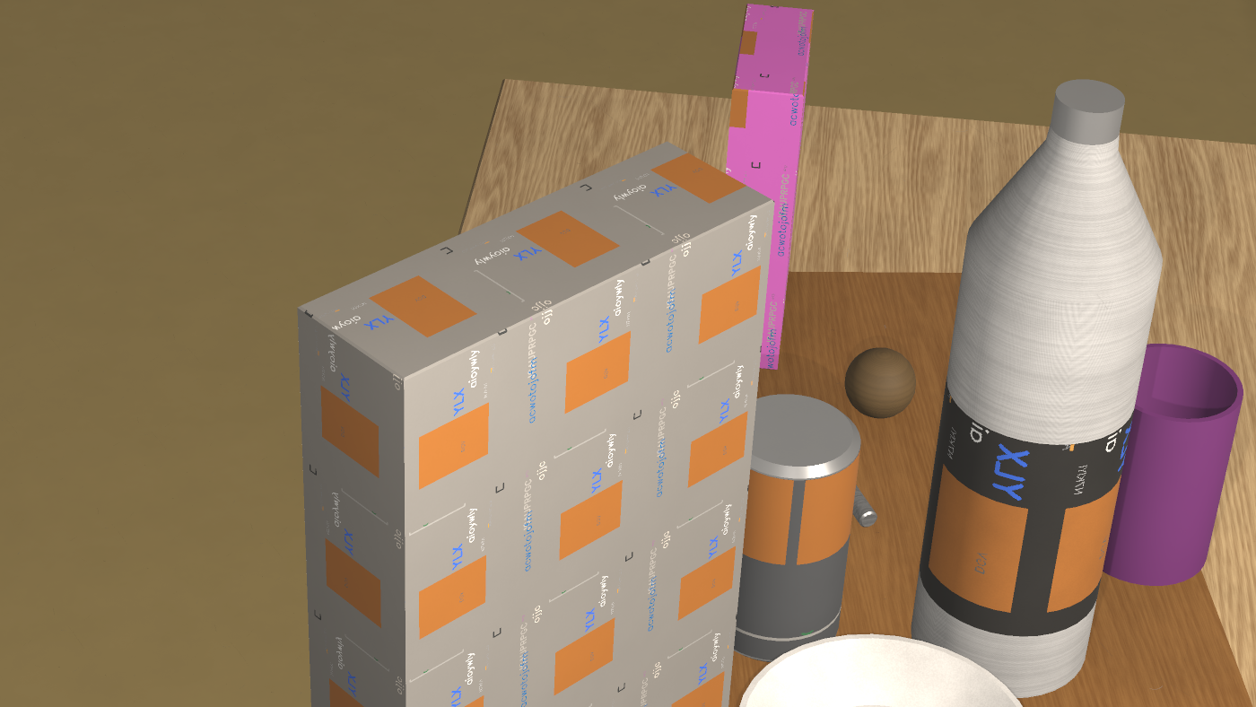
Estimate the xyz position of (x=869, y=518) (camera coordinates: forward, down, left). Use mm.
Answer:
(1344, 87, -128)

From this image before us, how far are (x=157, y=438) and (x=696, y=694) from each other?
1.615 metres

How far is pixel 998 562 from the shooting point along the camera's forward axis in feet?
3.930

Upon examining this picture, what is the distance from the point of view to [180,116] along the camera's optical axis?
3.215 metres

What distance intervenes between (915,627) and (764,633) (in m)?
0.081

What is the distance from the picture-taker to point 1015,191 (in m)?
1.125

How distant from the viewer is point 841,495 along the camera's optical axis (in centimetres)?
120.5

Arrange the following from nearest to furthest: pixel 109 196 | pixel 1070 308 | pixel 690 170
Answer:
pixel 690 170
pixel 1070 308
pixel 109 196

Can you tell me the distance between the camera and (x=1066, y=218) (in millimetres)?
1107

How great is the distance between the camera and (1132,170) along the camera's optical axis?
1670 mm

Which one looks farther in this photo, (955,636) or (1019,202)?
(955,636)

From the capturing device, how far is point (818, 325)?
4.934 feet

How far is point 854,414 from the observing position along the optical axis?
143.1 centimetres

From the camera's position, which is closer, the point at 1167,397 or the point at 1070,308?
the point at 1070,308

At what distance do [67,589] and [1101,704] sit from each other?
4.725 feet

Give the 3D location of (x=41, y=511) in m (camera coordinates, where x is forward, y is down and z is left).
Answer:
(2.552, 0.159, 0.589)

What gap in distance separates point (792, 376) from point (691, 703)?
0.361 meters
